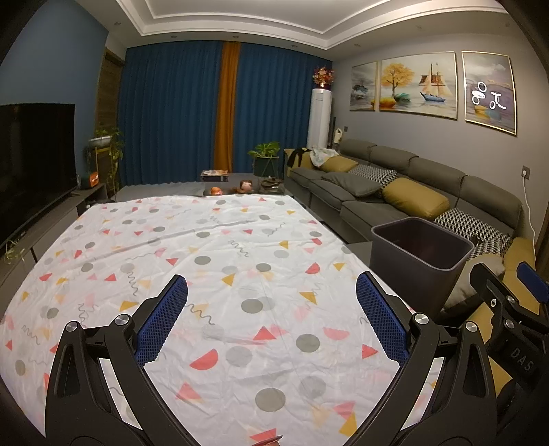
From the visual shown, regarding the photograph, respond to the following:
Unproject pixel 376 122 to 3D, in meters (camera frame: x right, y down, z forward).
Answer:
(1.387, -1.271, 2.306)

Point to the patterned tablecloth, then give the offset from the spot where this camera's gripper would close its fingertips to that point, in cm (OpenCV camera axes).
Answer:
[206,257], offset (-12.7, 4.1, 25.7)

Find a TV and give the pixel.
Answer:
(34,161)

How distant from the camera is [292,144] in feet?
11.228

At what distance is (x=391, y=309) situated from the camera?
71mm

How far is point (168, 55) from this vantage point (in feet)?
7.191

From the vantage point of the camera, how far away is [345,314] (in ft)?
0.915

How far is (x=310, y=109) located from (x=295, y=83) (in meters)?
0.538

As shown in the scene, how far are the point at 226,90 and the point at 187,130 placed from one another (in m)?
0.884

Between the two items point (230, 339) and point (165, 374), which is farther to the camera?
point (230, 339)

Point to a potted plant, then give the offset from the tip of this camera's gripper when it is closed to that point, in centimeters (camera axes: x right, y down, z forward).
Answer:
[264, 158], offset (-5.1, -46.1, 130.4)

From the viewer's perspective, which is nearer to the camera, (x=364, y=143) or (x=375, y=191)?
(x=375, y=191)

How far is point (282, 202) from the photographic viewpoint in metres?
0.701

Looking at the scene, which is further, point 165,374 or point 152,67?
point 152,67

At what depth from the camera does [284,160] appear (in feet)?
10.062

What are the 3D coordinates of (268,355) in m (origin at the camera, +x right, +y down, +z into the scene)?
(-0.005, 0.164, 0.213)

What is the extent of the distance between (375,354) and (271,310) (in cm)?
16.4

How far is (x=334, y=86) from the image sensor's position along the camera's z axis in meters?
3.026

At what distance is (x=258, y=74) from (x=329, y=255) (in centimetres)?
334.8

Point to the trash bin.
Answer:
(420, 254)

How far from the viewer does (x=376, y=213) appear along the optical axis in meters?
1.442
